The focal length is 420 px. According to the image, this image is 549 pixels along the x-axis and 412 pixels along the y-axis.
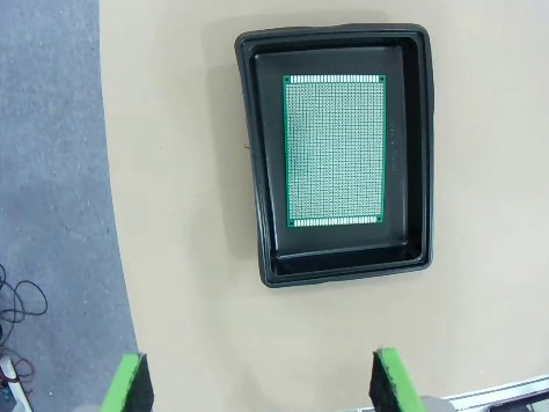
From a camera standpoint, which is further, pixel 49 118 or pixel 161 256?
pixel 49 118

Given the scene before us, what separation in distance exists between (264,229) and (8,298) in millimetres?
1421

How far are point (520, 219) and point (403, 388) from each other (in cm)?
31.0

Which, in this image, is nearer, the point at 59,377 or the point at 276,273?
the point at 276,273

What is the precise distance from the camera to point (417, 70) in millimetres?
283

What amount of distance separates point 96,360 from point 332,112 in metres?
1.427

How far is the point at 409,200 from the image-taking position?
32.7 cm

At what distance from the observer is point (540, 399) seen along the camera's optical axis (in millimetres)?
592

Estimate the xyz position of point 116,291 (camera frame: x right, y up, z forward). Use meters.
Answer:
(-0.521, -0.277, 1.289)

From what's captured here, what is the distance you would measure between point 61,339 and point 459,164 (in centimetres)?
148.3

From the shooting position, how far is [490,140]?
325 mm

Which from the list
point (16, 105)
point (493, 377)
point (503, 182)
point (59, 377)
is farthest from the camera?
point (59, 377)

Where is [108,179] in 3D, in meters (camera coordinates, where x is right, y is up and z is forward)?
(-0.493, 0.082, 1.176)

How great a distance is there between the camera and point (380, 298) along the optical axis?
0.362 m

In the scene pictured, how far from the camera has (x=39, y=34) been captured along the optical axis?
1.030m

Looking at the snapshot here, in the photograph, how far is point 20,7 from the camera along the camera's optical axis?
0.998 metres

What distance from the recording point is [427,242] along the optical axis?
0.317m

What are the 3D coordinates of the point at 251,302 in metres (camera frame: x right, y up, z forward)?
(-0.020, -0.084, 0.358)

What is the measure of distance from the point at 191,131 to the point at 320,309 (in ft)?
0.620

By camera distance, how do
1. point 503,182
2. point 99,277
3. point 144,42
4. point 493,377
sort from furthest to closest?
point 99,277
point 493,377
point 503,182
point 144,42

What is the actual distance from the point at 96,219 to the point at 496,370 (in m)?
1.151

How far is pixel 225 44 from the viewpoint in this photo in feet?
0.971
